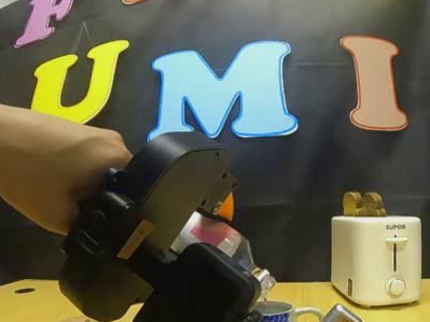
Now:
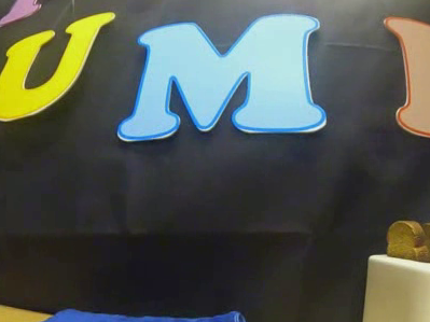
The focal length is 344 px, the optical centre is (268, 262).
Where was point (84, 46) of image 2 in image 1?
[108, 70]
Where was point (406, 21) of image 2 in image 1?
[359, 38]
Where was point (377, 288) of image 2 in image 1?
[337, 238]
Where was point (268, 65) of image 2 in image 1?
[254, 85]
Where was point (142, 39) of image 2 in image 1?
[155, 64]
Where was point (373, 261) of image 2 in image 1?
[334, 220]
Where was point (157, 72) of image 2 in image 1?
[172, 93]
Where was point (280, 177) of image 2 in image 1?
[267, 167]
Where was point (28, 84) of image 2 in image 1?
[64, 102]
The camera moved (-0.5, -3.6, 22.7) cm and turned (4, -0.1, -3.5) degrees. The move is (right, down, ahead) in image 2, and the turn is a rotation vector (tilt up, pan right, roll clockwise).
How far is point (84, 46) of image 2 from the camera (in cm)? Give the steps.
In image 1: (108, 70)
Lens distortion: too large to triangulate
Depth by eye ≈ 47.8 cm
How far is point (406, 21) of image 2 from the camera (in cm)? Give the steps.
In image 1: (359, 38)
Lens distortion: too large to triangulate
Depth by eye ≈ 47.3 cm
